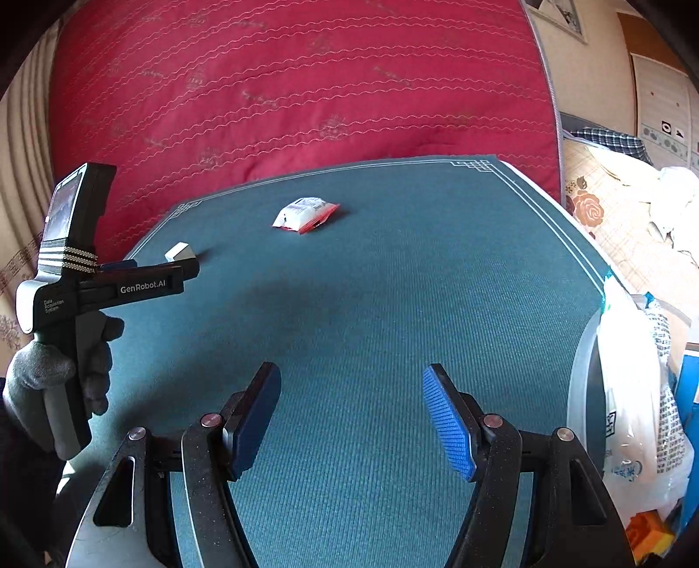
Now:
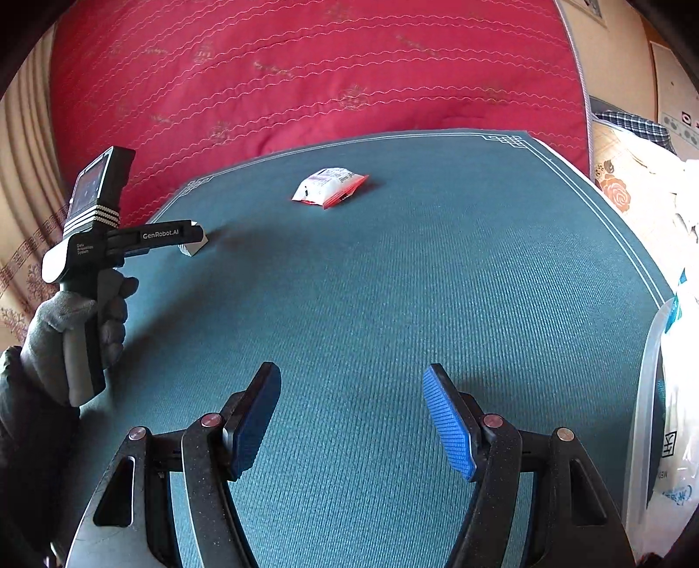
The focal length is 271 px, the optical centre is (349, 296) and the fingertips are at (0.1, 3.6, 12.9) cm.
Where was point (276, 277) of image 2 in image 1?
[262, 297]
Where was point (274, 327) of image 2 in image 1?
[263, 344]
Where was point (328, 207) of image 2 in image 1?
[303, 233]
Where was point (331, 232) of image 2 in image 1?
[310, 255]
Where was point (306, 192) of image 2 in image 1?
[285, 219]
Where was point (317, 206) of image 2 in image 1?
[294, 231]
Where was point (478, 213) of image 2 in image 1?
[446, 236]
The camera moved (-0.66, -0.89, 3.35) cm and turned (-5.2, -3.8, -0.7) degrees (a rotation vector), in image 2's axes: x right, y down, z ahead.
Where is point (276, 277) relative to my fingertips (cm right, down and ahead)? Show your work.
Match in image 1: (262, 297)
Lens distortion: small
Corrected for the turn = (262, 297) rotated by (5.2, 3.8, 0.7) degrees = (281, 272)
Disparity in x = 281 - 276 = 5 px, too small to triangulate
Estimated depth: about 22.2 cm
Right of the camera: about -6.2 cm
Down from the camera: about -1.6 cm
From the fingertips = (right, down, depth) - fingertips = (-6.2, -1.6, 22.2) - (0.1, 3.6, 12.9) = (-6.3, -5.2, 9.3) cm
Between the fingers? no
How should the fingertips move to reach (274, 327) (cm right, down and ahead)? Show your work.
Match in image 1: (263, 344)
Lens distortion: too large to triangulate
Estimated depth: about 18.6 cm
Right of the camera: about -5.4 cm
Down from the camera: about 2.2 cm
From the fingertips = (right, down, depth) - fingertips = (-5.4, 2.2, 18.6) - (0.1, 3.6, 12.9) = (-5.5, -1.4, 5.7) cm
Between the fingers? no
